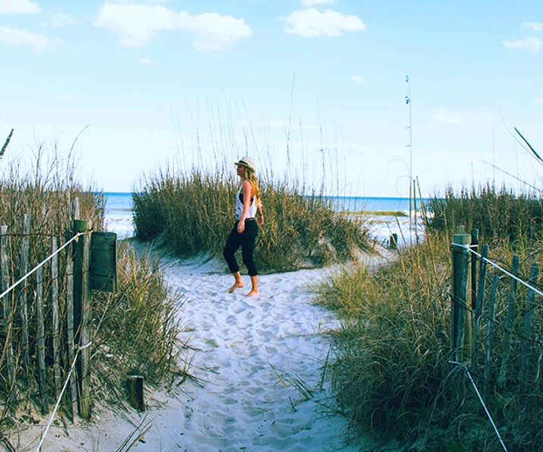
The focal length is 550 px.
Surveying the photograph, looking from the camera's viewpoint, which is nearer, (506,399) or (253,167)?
(506,399)

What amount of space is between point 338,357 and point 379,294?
1354 mm

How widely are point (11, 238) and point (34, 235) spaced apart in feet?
0.39

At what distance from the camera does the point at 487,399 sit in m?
2.66

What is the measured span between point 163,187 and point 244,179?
418 cm

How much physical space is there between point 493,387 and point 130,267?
2.79 meters

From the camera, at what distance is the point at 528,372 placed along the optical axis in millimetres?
2579

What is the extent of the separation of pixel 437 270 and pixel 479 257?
1.28 metres

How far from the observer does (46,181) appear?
13.3 ft

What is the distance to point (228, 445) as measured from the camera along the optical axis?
325 centimetres

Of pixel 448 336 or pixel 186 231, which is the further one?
pixel 186 231

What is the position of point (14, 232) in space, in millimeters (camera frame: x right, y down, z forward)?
(-1431, 39, 3001)

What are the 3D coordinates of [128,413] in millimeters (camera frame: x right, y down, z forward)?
(-845, 1113, 3239)

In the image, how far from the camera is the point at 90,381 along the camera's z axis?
3053 mm

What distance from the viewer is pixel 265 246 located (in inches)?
300

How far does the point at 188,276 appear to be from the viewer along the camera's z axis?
7.47 meters

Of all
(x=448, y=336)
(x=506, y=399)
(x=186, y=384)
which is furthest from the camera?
(x=186, y=384)

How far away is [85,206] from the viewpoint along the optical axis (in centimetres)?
553

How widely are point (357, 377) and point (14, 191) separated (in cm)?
261

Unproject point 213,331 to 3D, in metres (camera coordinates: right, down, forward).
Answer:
(-0.54, 0.98, 5.09)

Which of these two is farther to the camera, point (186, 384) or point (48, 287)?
point (186, 384)

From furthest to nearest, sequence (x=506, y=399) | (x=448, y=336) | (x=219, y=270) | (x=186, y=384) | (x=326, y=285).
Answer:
1. (x=219, y=270)
2. (x=326, y=285)
3. (x=186, y=384)
4. (x=448, y=336)
5. (x=506, y=399)

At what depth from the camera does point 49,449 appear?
2.64 metres
